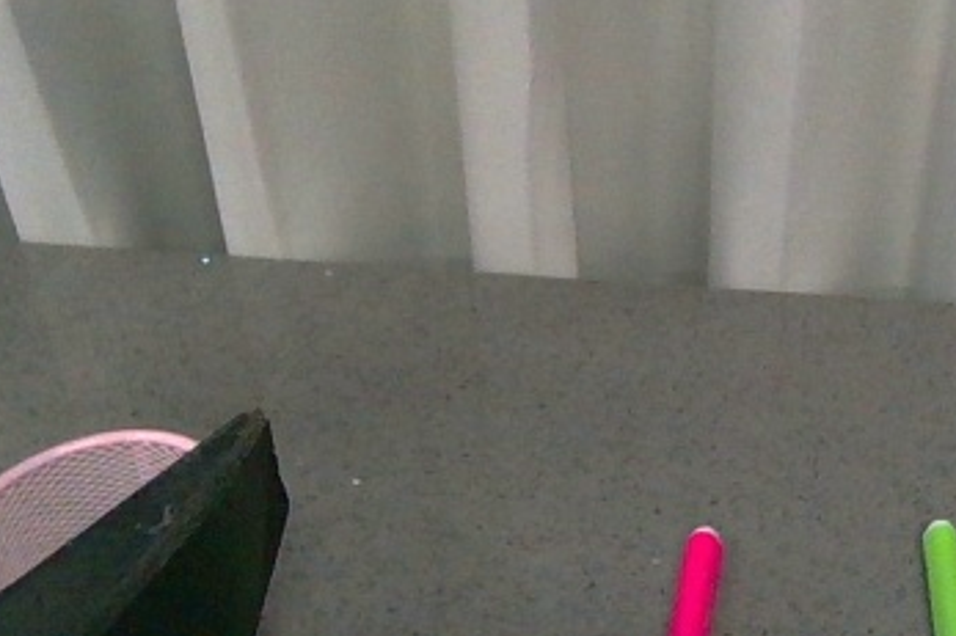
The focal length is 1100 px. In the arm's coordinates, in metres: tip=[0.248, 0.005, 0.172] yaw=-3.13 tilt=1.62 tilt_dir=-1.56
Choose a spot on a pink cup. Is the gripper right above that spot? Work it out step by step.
Pink cup: at (31, 527)
Going straight down, the gripper lands: below the picture
Offset right in the picture ≈ -0.226 m
Offset up in the picture ≈ 0.211 m
Picture right, in the arm's axes = (cos(yaw), sin(yaw)) = (cos(-3.13), sin(-3.13)) = (-1.000, -0.012)
Picture up, in the arm's axes = (-sin(yaw), cos(yaw)) = (0.012, -1.000)
Move = offset right × picture right + offset up × picture up = -0.226 × (-1.000, -0.012) + 0.211 × (0.012, -1.000) = (0.229, -0.208) m
Target = tip + move = (0.248, 0.005) + (0.229, -0.208) = (0.477, -0.203) m
Length of the move = √(0.229² + (-0.208)²) = 0.309 m
Lined up (within 0.02 m)? 0.309 ≥ 0.02, so no
